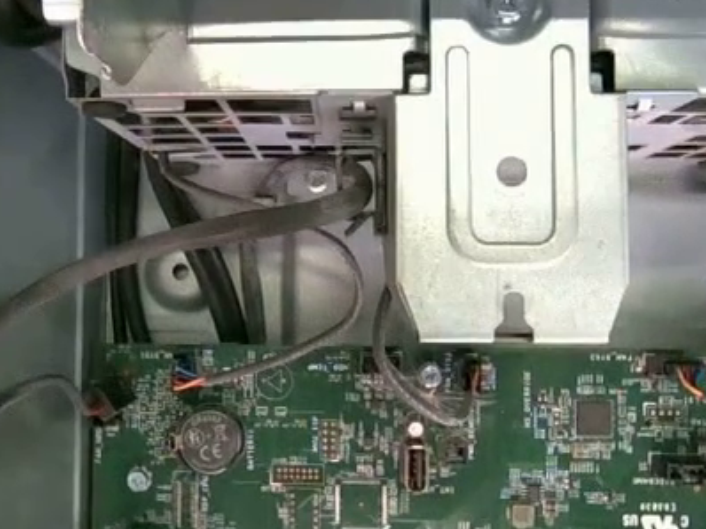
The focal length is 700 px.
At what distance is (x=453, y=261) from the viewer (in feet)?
0.481

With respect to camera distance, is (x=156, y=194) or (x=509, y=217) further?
(x=156, y=194)

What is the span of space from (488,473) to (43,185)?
163 mm

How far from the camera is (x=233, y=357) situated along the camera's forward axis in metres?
0.229

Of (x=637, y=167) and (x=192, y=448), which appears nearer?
(x=192, y=448)

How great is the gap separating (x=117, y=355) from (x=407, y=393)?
95 mm

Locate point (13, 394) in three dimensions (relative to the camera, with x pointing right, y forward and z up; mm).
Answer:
(-79, 158, -30)

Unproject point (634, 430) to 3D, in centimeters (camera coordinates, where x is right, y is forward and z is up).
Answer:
(8.9, 23.0, -5.3)

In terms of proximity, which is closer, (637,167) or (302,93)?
(302,93)

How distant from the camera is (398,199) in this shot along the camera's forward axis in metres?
0.147

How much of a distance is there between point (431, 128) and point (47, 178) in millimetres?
116

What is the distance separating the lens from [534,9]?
14.9cm

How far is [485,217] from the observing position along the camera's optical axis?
147mm

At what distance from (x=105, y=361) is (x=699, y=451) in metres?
0.193

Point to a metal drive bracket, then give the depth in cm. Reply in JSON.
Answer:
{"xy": [511, 174], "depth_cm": 14.8}

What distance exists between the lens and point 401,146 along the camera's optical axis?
0.147 metres

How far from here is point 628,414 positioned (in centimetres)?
23.0

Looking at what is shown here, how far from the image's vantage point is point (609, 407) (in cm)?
23.0
